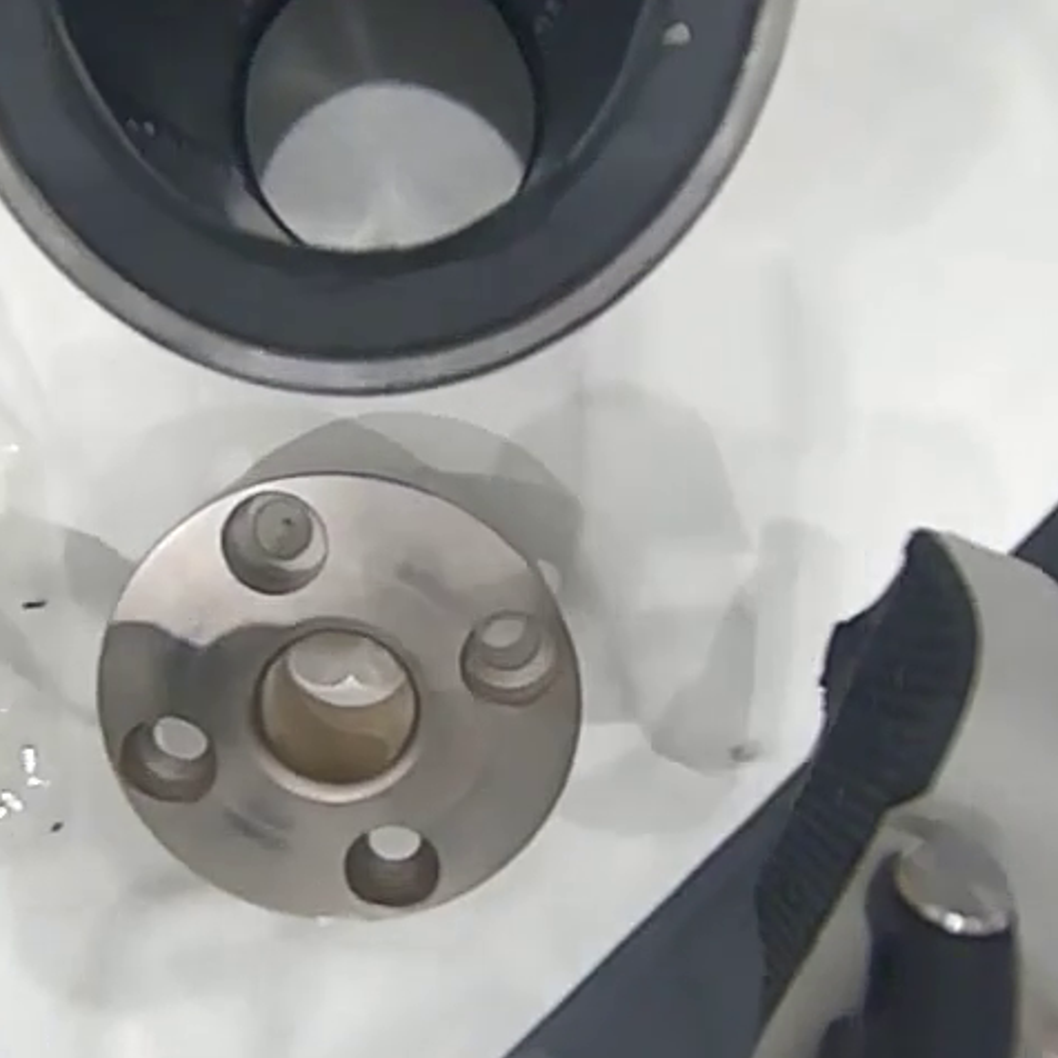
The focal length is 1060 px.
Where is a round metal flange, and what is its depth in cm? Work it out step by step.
Pixel: (343, 705)
Opposite edges: (98, 701), (578, 686)
Size in the image = √((578 − 98)² + (701 − 686)²) = 480 px
True size ≈ 5.5 cm
Distance from the camera = focal length × true size ÷ size in the image = 1060 × 5.5 ÷ 480 = 12.1 cm
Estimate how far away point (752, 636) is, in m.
0.140
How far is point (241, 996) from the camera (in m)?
0.160
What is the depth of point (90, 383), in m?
0.136
